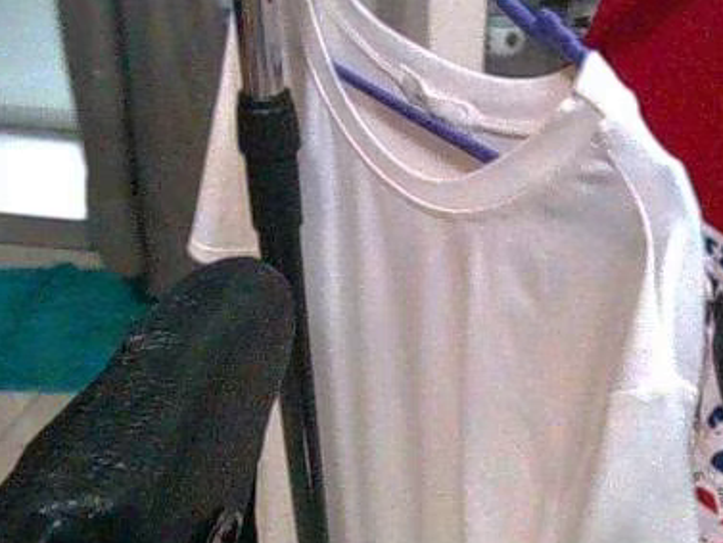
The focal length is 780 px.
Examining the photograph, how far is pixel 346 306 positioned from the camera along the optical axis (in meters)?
0.431

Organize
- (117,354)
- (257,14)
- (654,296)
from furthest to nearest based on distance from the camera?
(257,14), (654,296), (117,354)

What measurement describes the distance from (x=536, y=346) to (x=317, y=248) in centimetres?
14.6

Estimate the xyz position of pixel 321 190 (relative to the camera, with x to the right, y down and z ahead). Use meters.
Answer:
(-0.020, -0.041, 0.404)

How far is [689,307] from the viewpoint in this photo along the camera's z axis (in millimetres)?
242

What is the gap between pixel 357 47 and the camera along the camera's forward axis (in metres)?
0.369

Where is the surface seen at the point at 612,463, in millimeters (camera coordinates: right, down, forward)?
(84, 64, 256)

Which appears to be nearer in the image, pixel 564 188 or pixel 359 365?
pixel 564 188

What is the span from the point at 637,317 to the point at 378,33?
0.608ft

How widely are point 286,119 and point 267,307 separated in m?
0.288

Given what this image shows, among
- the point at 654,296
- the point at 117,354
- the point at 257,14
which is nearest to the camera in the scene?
the point at 117,354

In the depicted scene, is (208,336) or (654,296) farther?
(654,296)

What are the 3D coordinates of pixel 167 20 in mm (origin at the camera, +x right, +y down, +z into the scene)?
(-267, -349, 1100)

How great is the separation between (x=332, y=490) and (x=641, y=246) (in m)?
0.327

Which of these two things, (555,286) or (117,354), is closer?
(117,354)

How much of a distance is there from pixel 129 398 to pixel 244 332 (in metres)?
0.016

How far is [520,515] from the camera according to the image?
0.349m

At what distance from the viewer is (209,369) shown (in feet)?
0.249

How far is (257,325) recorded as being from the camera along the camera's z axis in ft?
0.291

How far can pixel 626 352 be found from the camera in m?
0.248

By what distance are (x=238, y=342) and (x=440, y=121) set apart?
26.9 centimetres

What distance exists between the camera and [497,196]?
0.995 feet

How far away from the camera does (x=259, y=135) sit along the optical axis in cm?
37.0
